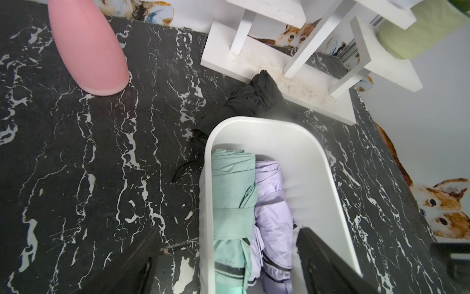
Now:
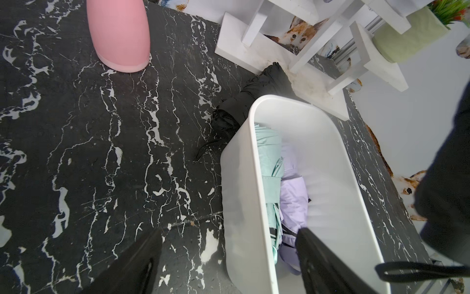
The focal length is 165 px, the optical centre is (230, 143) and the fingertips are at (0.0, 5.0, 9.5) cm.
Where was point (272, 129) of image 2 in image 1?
[243, 153]
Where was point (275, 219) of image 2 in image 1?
[242, 256]
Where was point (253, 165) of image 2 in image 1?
[207, 200]
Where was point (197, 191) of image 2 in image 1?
[173, 215]
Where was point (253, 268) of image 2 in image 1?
out of view
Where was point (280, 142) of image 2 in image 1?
[254, 166]
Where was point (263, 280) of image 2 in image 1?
out of view
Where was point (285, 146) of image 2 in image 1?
[267, 165]
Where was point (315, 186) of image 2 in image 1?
[301, 210]
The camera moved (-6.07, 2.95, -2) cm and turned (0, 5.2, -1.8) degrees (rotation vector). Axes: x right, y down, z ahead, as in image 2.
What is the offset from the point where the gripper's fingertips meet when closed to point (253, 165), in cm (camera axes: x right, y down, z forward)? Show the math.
In image 1: (207, 200)
Lens distortion: small
With the camera's turn undone = (207, 200) rotated by (0, -5.2, 1.8) degrees = (190, 200)
Parallax in x = 190 - 253 = -63 px
Pixels from centre = 190 - 230 = -40 px
Depth = (focal length * move right - pixels from centre * move ahead) / parallax = (165 * (-6.07) - (-40) * (-2)) / (-63) = (-1001.55 - 80) / (-63) = -1081.55 / (-63) = 17.2 cm
Right of the camera ~ 2.4 cm
Down from the camera ~ 2.1 cm
From the fingertips = (right, down, depth) - fingertips = (2.4, 2.1, 17.2) - (0.0, 5.0, 9.5) = (2.4, -2.9, 7.7) cm
If I closed now, would that point be between the fingertips? no
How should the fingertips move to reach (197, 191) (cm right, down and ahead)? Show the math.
In image 1: (173, 215)
Lens distortion: small
With the camera's turn undone = (173, 215) rotated by (0, -5.2, 1.8) degrees = (153, 216)
Parallax in x = 153 - 197 = -44 px
Pixels from centre = 153 - 230 = -77 px
Depth = (focal length * move right - pixels from centre * move ahead) / parallax = (165 * (-6.07) - (-77) * (-2)) / (-44) = (-1001.55 - 154) / (-44) = -1155.55 / (-44) = 26.3 cm
Right of the camera ~ -5.1 cm
Down from the camera ~ 7.2 cm
From the fingertips = (right, down, depth) - fingertips = (-5.1, 7.2, 26.3) - (0.0, 5.0, 9.5) = (-5.1, 2.2, 16.8) cm
If I closed now, would that point be between the fingertips? no
